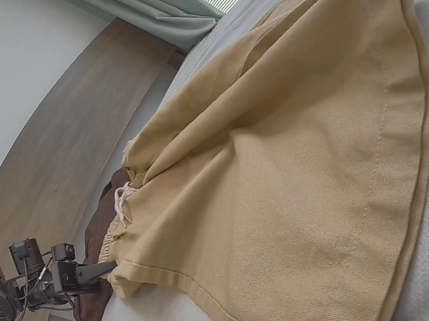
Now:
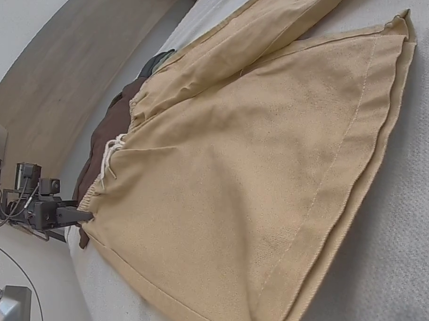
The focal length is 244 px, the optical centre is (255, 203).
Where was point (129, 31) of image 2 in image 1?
[117, 110]
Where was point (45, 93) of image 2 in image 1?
[41, 184]
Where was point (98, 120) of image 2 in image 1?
[97, 203]
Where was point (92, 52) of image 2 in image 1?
[82, 136]
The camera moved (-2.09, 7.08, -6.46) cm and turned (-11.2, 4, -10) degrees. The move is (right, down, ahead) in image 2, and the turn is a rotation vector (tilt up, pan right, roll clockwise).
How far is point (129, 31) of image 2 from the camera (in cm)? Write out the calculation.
Same point in image 1: (117, 110)
Lens distortion: too large to triangulate
Estimated depth ≈ 89.3 cm
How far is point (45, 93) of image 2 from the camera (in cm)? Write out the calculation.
Same point in image 1: (41, 184)
Lens distortion: too large to triangulate
Estimated depth ≈ 71.2 cm
